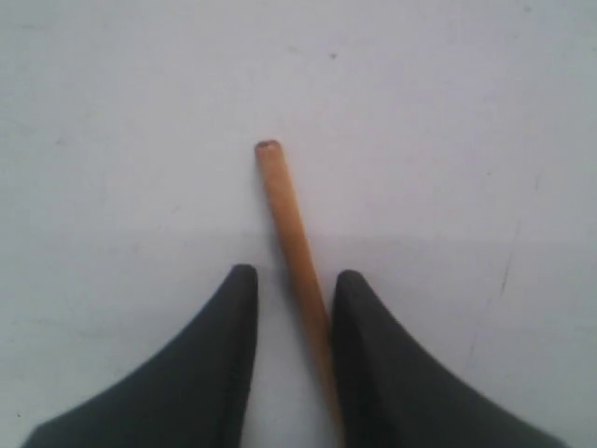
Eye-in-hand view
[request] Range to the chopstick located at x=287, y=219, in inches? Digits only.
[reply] 4.8
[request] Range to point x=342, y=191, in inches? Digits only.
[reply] 4.9
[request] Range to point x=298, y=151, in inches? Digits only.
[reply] 4.7
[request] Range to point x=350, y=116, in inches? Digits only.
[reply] 4.7
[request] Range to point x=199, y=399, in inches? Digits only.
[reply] 3.1
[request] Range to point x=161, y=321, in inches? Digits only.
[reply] 5.1
